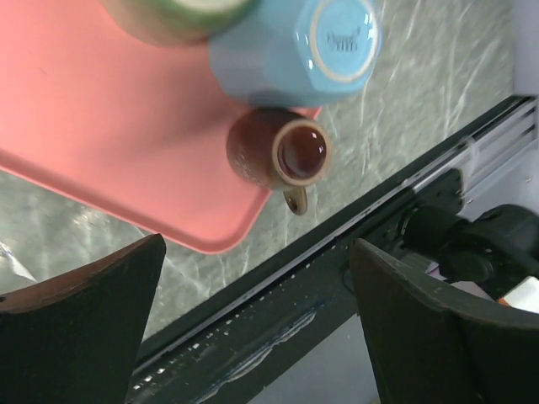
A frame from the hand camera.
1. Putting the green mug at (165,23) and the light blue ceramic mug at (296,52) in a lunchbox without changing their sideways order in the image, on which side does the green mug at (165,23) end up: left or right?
Left.
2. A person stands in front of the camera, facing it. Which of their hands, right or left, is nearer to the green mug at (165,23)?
Right.
